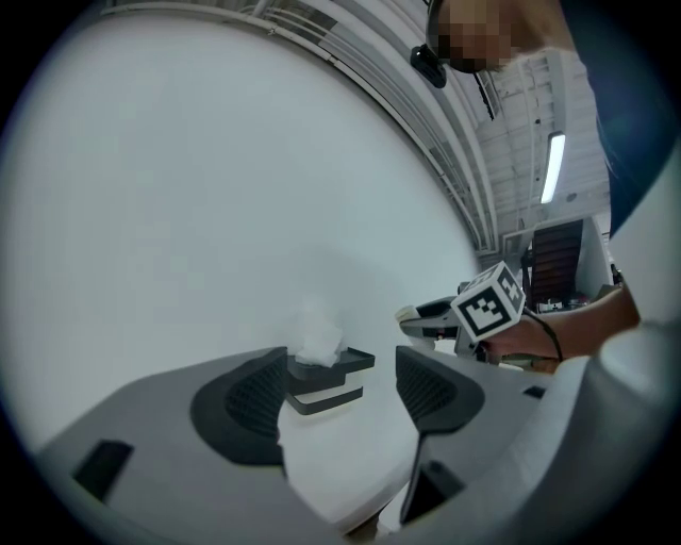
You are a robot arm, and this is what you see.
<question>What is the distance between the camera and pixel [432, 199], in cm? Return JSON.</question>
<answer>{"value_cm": 105.6}</answer>
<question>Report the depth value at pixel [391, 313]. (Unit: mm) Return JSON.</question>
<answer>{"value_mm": 498}</answer>
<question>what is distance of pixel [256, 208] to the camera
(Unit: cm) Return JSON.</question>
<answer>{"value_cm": 27.9}</answer>
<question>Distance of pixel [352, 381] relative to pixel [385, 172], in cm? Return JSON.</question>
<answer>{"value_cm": 79.5}</answer>
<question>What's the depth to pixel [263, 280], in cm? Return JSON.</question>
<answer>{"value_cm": 27.1}</answer>
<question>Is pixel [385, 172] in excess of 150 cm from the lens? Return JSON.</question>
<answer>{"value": false}</answer>
